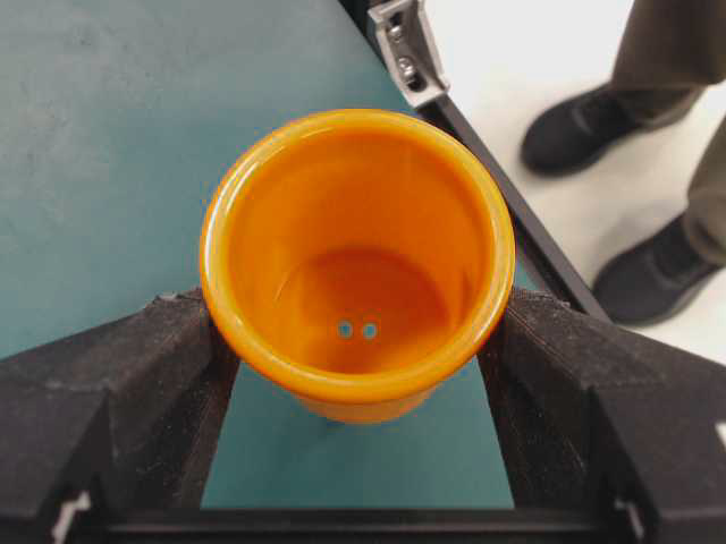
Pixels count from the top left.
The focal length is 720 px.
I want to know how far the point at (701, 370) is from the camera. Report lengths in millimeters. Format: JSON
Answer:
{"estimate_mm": 95}
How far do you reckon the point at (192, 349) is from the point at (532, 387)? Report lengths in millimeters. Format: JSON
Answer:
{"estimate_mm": 58}
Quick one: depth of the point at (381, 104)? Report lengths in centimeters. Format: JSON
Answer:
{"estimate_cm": 25.3}
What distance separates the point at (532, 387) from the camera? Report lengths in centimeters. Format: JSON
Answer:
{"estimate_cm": 11.7}
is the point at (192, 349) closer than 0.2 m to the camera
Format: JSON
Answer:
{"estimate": true}
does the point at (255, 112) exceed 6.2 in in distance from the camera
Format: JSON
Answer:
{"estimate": true}
